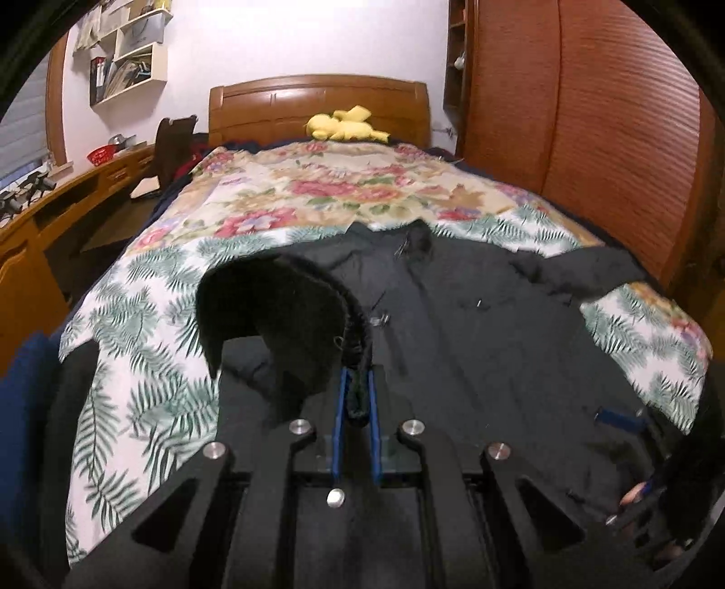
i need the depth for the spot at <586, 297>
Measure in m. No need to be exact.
The spot at <586, 297> sits about 0.42 m away.
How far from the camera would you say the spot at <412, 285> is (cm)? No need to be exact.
It's 43 cm away.
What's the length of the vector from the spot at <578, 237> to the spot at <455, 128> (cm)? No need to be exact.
Somewhere around 166 cm.
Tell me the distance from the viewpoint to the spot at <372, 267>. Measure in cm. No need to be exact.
About 46 cm from the camera.
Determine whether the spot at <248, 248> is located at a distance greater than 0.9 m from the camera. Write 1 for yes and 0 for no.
0
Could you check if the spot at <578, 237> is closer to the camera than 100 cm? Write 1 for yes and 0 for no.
1
